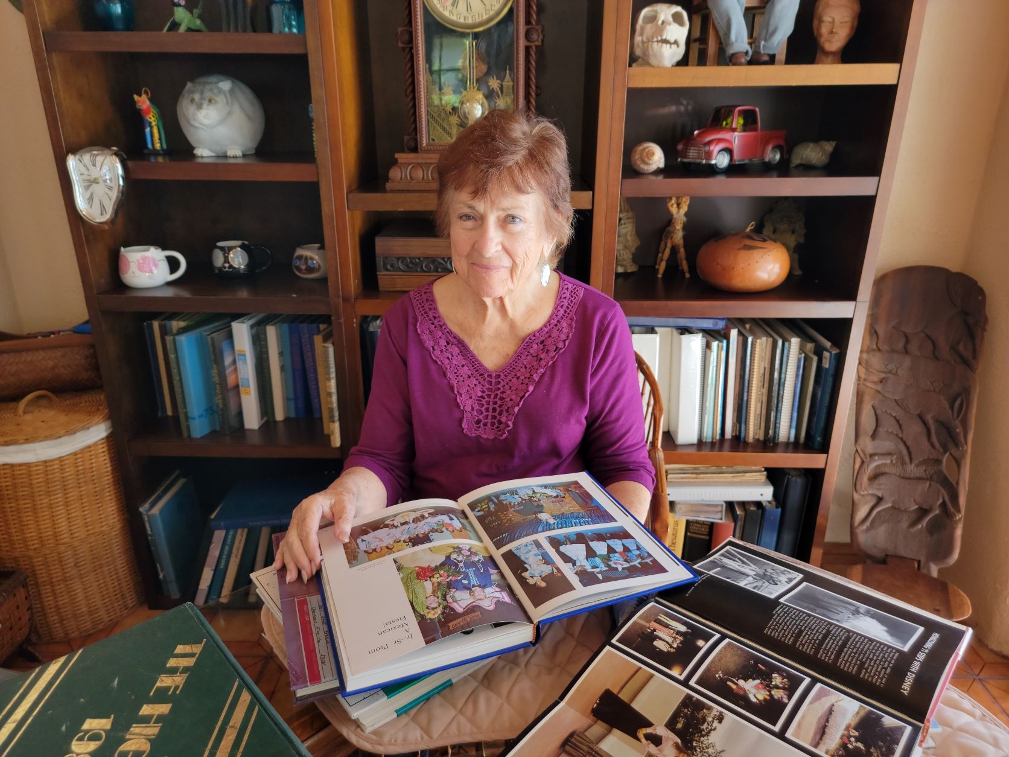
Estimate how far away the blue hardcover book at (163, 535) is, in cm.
189.1
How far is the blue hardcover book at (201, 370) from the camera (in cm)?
177.1
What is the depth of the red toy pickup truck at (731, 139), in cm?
158.8
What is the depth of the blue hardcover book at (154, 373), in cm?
182.8
